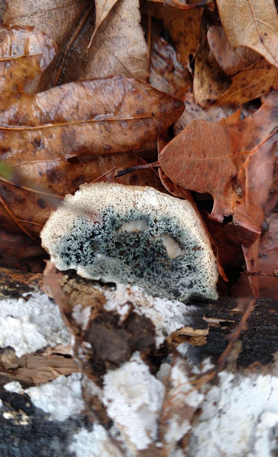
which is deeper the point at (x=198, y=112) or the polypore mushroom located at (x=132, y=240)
point at (x=198, y=112)

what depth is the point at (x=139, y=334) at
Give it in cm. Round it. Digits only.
11

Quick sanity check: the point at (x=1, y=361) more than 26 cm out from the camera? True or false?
False

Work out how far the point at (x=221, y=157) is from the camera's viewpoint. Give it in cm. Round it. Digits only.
14

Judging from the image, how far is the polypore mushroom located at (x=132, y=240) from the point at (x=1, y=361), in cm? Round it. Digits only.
5

